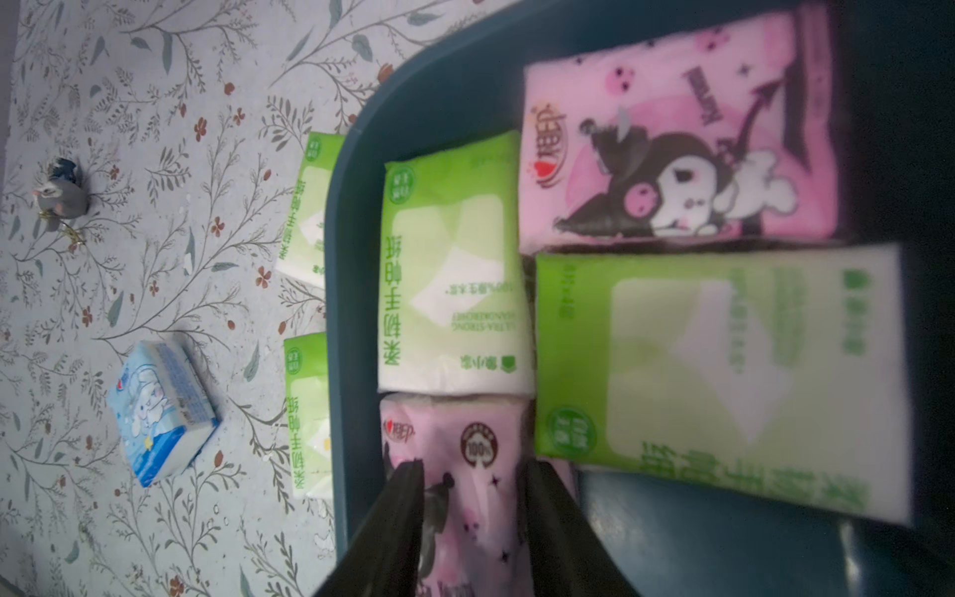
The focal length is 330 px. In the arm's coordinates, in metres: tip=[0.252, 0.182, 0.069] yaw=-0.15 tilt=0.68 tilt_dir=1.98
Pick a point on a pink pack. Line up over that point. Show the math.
Pink pack: at (440, 424)
Going straight down, the gripper lands at: (475, 483)
Error right in the picture ≈ -0.007 m
Error up in the picture ≈ 0.016 m
Picture right, in the arm's axes = (cos(yaw), sin(yaw)) = (cos(-0.15), sin(-0.15)) = (0.989, -0.149)
Picture up, in the arm's axes = (-sin(yaw), cos(yaw)) = (0.149, 0.989)
Move = error right × picture right + error up × picture up = -0.007 × (0.989, -0.149) + 0.016 × (0.149, 0.989) = (-0.005, 0.017) m
Goal = tip + move = (0.252, 0.182) + (-0.005, 0.017) = (0.247, 0.199) m
Length of the move = √((-0.005)² + 0.017²) = 0.018 m
Lined up to begin with (within 0.02 m)? 0.018 < 0.02, so yes
